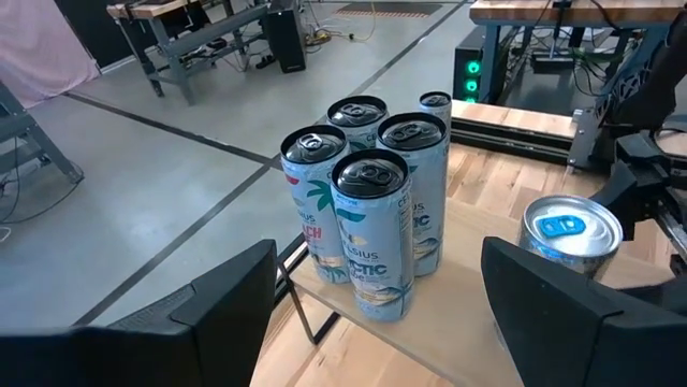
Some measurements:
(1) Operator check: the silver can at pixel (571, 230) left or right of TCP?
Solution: right
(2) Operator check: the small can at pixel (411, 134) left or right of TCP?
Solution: right
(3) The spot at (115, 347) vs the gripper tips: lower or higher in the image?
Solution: lower
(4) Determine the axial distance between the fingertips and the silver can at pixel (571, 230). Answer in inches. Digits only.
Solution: 4
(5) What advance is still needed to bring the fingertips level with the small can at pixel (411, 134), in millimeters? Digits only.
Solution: 166
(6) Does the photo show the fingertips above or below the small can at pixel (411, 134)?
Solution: below
